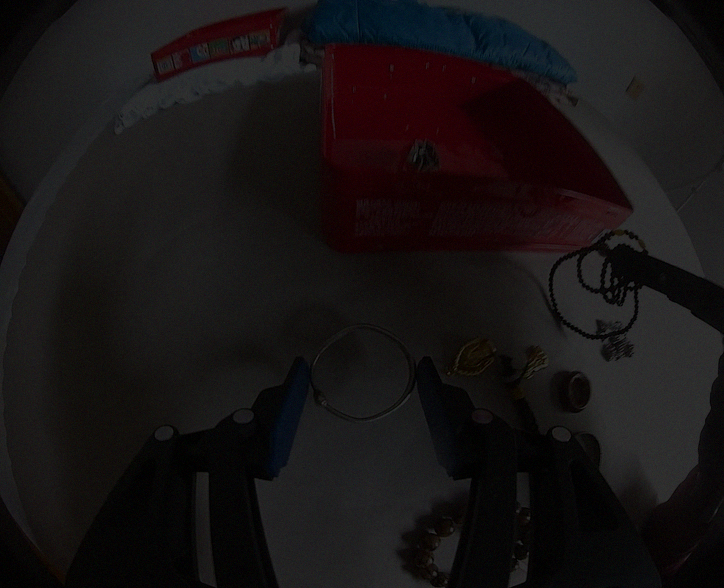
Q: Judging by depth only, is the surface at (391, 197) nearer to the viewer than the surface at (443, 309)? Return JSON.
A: {"answer": true}
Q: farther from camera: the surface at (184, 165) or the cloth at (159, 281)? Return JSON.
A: {"answer": "surface at (184, 165)"}
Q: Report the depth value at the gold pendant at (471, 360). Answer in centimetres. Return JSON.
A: {"answer_cm": 14.4}
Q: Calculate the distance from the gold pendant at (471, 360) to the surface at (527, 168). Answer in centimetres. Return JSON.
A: {"answer_cm": 22.6}
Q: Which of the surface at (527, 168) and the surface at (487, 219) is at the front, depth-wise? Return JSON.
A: {"answer": "surface at (487, 219)"}
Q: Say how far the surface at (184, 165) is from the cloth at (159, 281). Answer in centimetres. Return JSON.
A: {"answer_cm": 12.4}
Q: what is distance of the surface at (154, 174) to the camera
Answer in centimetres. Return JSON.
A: {"answer_cm": 19.5}
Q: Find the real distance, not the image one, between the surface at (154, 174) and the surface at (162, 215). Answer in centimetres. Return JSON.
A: {"answer_cm": 7.1}
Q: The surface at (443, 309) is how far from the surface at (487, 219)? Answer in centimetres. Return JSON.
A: {"answer_cm": 6.0}
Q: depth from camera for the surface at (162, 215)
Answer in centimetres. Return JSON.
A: {"answer_cm": 17.5}
